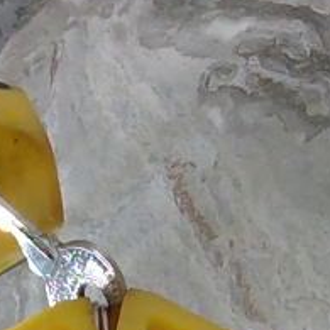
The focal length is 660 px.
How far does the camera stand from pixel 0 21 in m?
0.680

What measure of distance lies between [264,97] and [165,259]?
0.338 feet

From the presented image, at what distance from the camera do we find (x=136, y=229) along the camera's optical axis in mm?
388

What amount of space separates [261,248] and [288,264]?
0.018 meters

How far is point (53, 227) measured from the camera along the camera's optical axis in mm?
107

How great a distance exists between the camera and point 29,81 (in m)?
0.564

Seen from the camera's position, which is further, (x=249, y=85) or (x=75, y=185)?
(x=75, y=185)

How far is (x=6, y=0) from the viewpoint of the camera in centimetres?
67.7

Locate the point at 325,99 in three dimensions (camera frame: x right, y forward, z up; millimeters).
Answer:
(79, 338, 34)

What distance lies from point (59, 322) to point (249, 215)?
0.848 ft

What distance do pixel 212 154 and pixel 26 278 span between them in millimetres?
156

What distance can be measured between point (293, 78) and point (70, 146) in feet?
0.600

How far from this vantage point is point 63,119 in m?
0.496

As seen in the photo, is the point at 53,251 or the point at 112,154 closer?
the point at 53,251

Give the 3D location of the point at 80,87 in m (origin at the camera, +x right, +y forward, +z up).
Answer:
(-0.065, 0.502, 0.060)

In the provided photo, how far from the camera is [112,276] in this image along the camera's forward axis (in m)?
0.094

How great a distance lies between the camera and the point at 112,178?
16.72 inches

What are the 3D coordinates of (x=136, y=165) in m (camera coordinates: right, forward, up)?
(-0.019, 0.414, 0.001)

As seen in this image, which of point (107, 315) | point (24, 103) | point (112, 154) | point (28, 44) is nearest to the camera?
point (107, 315)

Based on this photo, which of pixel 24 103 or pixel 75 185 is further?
pixel 75 185

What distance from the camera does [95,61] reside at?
504 mm

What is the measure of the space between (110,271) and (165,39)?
0.374m

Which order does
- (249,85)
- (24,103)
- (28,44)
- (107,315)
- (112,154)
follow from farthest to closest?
1. (28,44)
2. (112,154)
3. (249,85)
4. (24,103)
5. (107,315)
